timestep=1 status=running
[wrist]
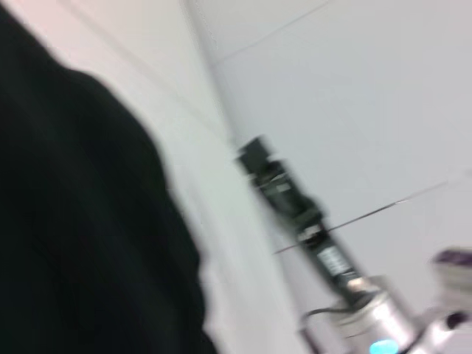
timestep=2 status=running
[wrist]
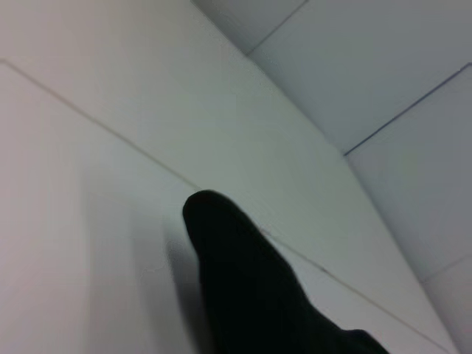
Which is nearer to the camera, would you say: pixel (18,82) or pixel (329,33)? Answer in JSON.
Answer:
{"result": "pixel (18,82)"}
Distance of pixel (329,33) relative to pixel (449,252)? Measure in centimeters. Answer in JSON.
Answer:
{"result_cm": 49.0}
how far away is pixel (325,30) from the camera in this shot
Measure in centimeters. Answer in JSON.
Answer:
{"result_cm": 94.0}
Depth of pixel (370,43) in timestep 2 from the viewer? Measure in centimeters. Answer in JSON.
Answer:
{"result_cm": 95.0}
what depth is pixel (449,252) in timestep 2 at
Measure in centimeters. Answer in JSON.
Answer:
{"result_cm": 82.5}
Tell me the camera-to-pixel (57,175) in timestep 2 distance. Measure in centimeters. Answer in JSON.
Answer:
{"result_cm": 24.0}
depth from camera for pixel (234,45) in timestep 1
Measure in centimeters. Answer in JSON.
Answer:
{"result_cm": 75.0}
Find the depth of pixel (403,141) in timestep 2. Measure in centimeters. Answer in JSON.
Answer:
{"result_cm": 97.8}
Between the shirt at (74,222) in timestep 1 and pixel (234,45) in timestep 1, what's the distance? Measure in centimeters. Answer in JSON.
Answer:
{"result_cm": 57.4}
